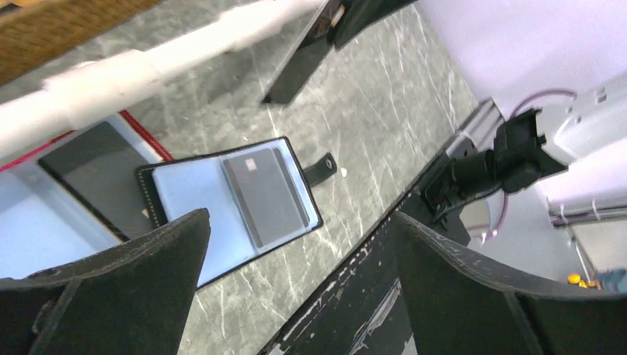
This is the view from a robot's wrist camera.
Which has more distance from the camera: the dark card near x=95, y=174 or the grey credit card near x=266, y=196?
The grey credit card.
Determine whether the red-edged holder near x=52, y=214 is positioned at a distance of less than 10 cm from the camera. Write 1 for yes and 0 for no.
0
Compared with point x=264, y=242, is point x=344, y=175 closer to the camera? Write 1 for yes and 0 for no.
0
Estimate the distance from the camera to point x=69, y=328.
6.4 cm.
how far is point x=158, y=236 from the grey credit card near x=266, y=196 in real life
19.6 cm.
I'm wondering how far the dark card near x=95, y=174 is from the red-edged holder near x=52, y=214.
3.7 cm.
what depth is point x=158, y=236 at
10.6 cm.
